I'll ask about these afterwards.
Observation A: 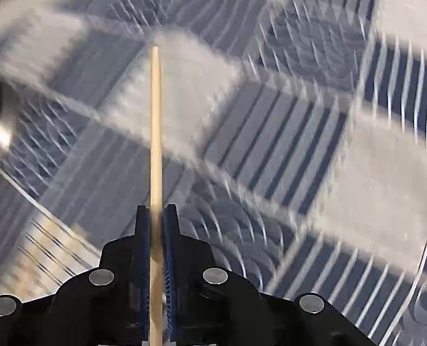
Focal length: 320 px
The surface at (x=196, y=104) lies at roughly 194mm from the camera.
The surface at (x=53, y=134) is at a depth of 206mm.
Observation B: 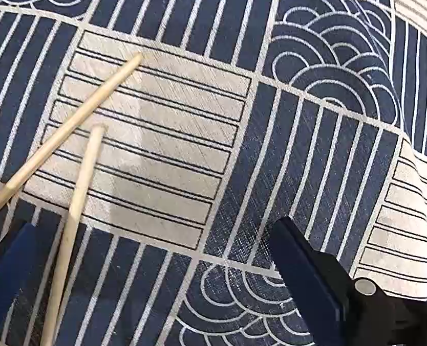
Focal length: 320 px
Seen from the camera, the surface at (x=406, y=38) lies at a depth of 142mm.
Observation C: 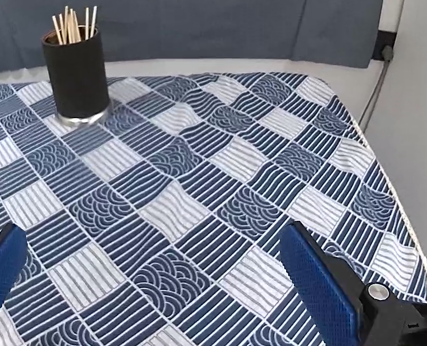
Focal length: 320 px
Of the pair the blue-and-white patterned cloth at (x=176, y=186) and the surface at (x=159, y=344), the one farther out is the blue-and-white patterned cloth at (x=176, y=186).
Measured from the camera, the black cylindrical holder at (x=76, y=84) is 482mm away.
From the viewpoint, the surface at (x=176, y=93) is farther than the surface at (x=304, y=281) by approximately 523mm.
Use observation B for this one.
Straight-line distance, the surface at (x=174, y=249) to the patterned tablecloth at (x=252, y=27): 96mm.
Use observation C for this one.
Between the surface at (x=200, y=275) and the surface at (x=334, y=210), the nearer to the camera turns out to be the surface at (x=200, y=275).
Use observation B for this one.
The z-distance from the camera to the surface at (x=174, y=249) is 118mm.
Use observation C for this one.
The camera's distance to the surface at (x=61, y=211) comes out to 403mm.
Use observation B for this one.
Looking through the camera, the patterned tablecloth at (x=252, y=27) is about 124mm away.
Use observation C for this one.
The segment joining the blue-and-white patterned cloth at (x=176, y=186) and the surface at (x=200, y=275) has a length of 138mm.
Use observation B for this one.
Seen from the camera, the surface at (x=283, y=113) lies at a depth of 126mm.
